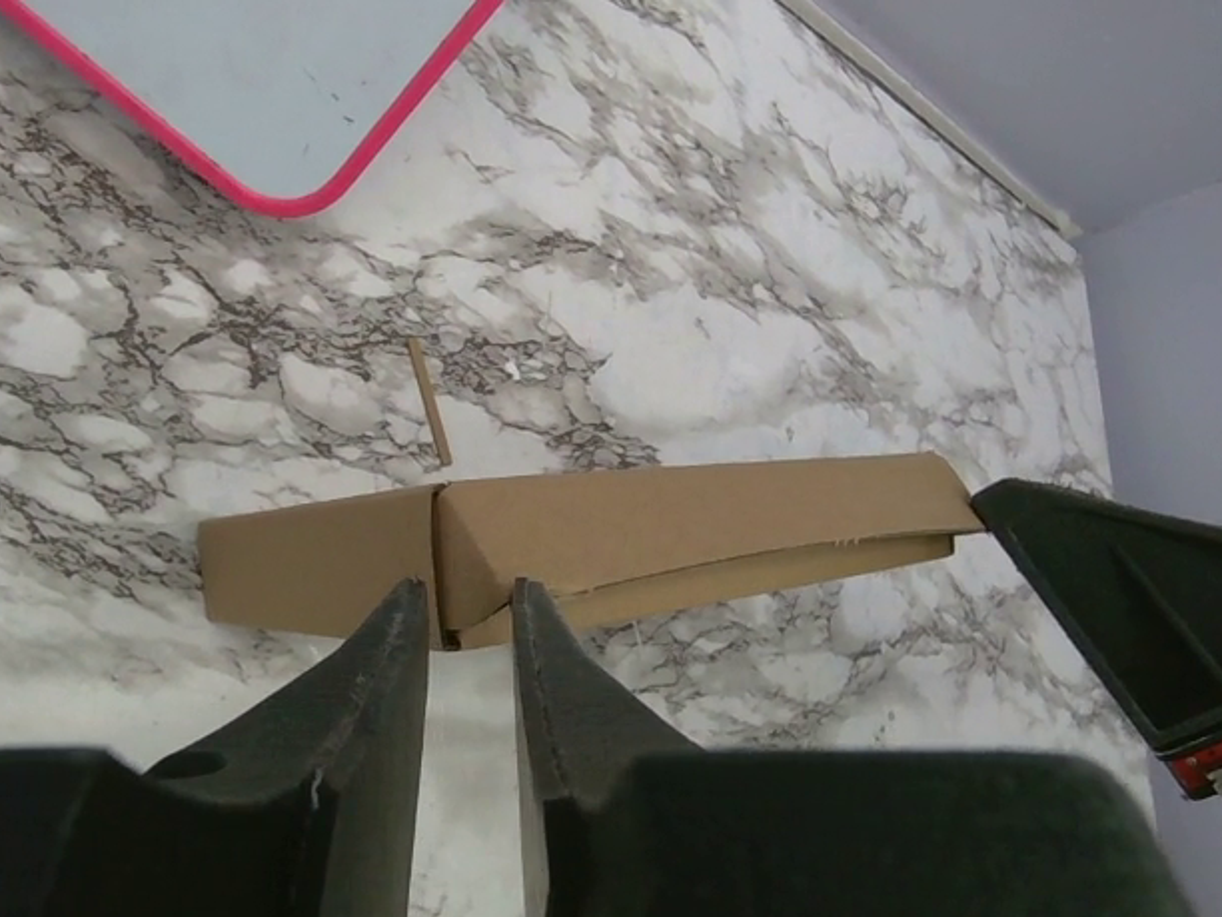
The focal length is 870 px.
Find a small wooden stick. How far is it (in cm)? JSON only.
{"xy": [416, 348], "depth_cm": 32.4}
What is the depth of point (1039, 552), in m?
0.253
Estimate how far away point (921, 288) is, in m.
0.588
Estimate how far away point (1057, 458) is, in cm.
67.6
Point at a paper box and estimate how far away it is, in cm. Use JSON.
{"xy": [673, 538], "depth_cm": 18.9}
